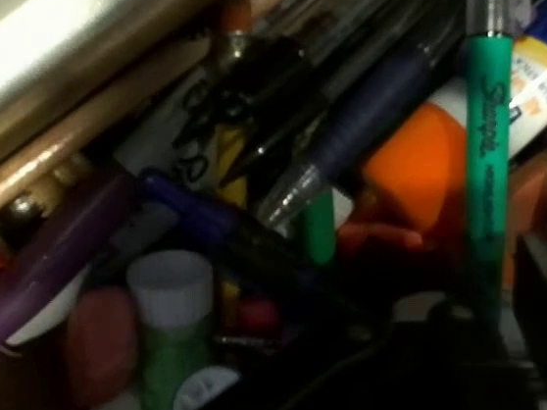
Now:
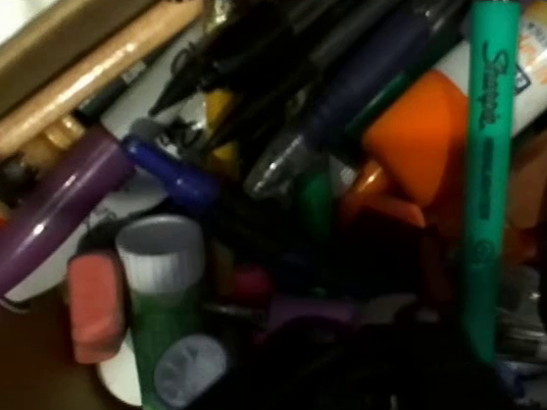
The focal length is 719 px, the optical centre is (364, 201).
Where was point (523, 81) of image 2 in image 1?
[515, 112]
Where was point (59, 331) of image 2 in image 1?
[53, 376]
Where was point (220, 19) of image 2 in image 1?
[235, 55]
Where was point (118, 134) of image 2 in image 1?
[131, 170]
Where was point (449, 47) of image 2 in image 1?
[441, 82]
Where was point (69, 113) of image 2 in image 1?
[77, 150]
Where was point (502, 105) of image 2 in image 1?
[500, 133]
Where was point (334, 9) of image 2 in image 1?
[342, 45]
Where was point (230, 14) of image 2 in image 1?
[245, 50]
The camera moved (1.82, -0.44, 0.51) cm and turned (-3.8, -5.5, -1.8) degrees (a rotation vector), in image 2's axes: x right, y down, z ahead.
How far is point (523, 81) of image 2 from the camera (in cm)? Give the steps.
Match in image 1: (515, 112)
Lens distortion: small
With the camera's turn undone = (515, 112) rotated by (3.8, 5.5, 1.8) degrees = (594, 66)
Disparity in x = 594 - 523 = 71 px
Pixels from centre = 594 - 364 = 230 px
Depth = (focal length · move right - pixels from centre · move ahead) / disparity = (719 · 1.82 - 230 · 0.51) / 71 = (1308.58 - 117.3) / 71 = 1191.28 / 71 = 16.8 cm
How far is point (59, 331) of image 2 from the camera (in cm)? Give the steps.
Match in image 1: (53, 376)
Lens distortion: small
With the camera's turn undone = (53, 376) rotated by (3.8, 5.5, 1.8) degrees = (131, 313)
Disparity in x = 131 - 59 = 72 px
Pixels from centre = 131 - 364 = -233 px
Depth = (focal length · move right - pixels from centre · move ahead) / disparity = (719 · 1.82 - (-233) · 0.51) / 72 = (1308.58 - (-118.83)) / 72 = 1427.41 / 72 = 19.8 cm
